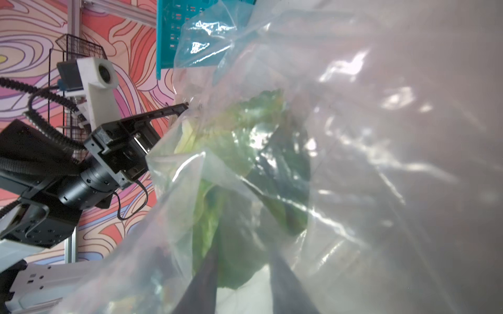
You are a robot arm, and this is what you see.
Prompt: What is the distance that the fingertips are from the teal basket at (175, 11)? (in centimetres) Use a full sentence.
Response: Distance from the claw tips to the teal basket at (175, 11) is estimated at 21.9 cm.

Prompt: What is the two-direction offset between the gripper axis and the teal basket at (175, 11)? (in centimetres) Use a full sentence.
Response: The sideways and vertical offset from the gripper's axis to the teal basket at (175, 11) is 7.1 cm left and 13.2 cm up.

